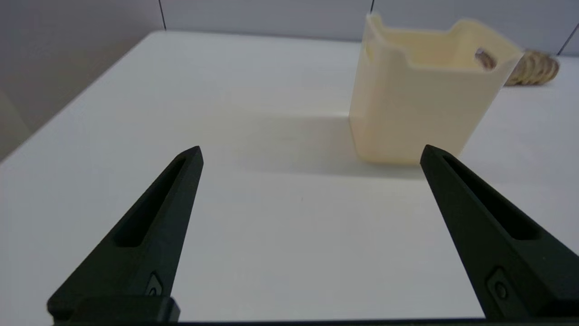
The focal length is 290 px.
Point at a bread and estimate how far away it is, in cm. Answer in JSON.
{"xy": [534, 68], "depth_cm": 45.6}
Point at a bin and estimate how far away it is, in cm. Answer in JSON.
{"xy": [425, 94], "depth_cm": 25.5}
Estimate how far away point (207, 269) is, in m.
0.214
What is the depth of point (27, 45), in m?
0.561
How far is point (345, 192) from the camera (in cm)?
28.0
